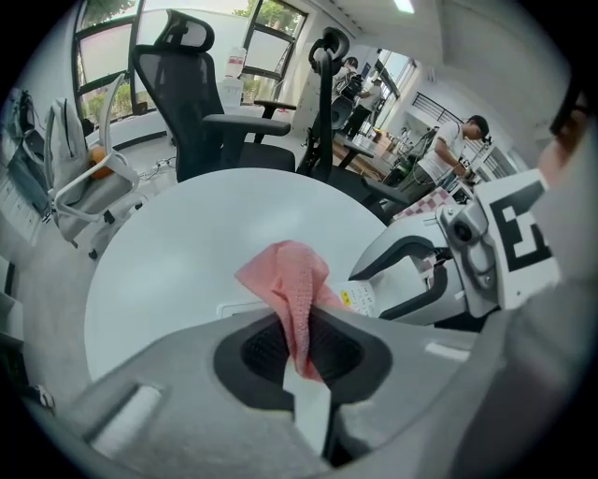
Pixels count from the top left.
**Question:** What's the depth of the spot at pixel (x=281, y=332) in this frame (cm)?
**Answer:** About 8.6 centimeters

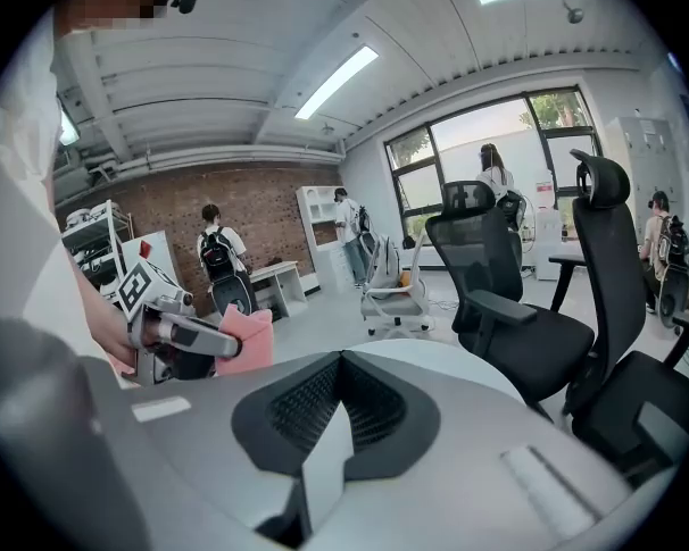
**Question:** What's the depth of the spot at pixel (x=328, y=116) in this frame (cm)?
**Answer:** About 222.7 centimeters

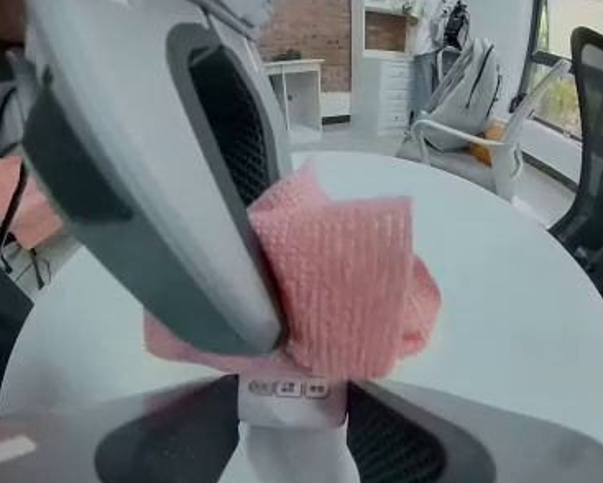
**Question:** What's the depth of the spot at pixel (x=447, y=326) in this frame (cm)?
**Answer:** About 13.7 centimeters

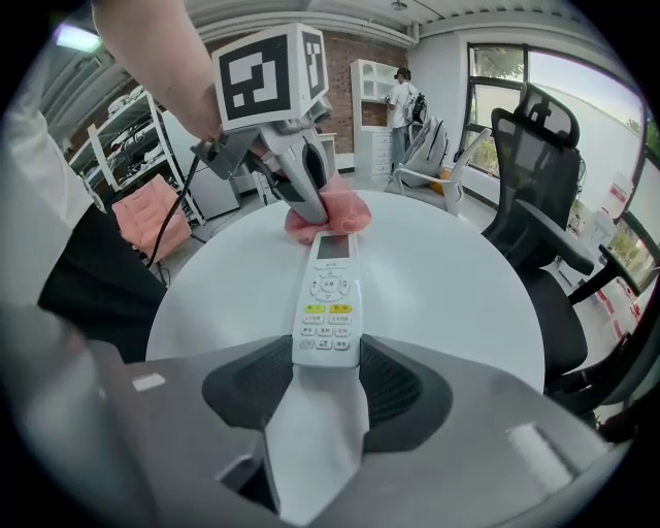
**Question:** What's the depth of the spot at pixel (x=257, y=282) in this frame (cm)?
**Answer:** About 17.6 centimeters

